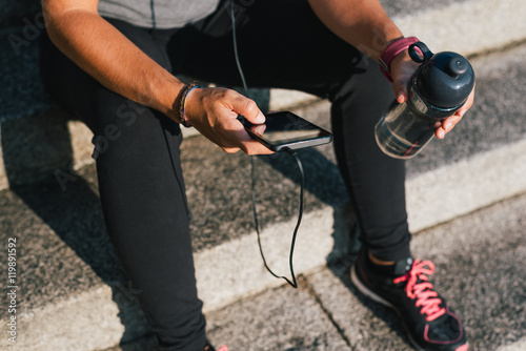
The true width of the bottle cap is 77 millimeters.
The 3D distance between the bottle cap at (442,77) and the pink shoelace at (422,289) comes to 457 millimeters.
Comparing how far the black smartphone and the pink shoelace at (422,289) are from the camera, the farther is the pink shoelace.
